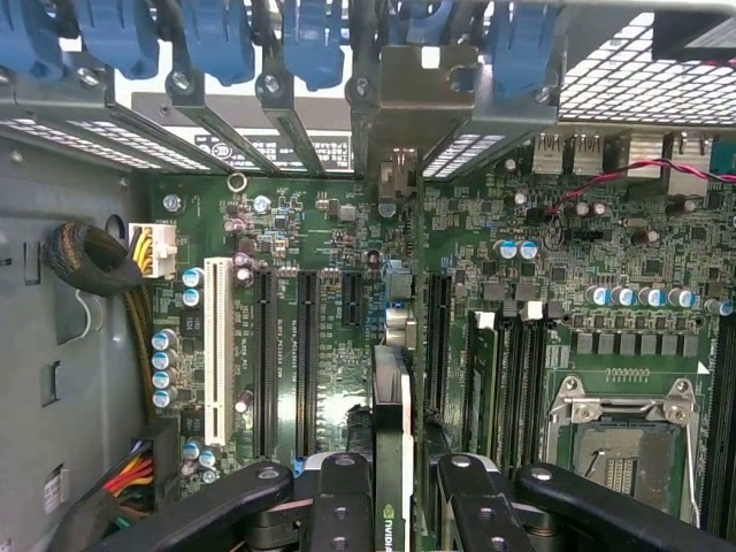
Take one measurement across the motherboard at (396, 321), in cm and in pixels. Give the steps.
Actual size ≈ 27.6 cm
Edge pixels: (153, 308), (721, 340)
Size in pixels = √((721 - 153)² + (340 - 308)²) = 569 px
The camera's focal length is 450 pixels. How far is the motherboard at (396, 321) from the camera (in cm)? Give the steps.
Depth = focal length · actual size / size in pixels = 450 · 27.6 / 569 = 21.8 cm
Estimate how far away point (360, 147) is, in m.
0.15
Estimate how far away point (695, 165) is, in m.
0.18
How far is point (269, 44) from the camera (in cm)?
9.6
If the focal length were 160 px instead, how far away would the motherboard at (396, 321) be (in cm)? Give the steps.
Depth = focal length · actual size / size in pixels = 160 · 27.6 / 569 = 7.8 cm
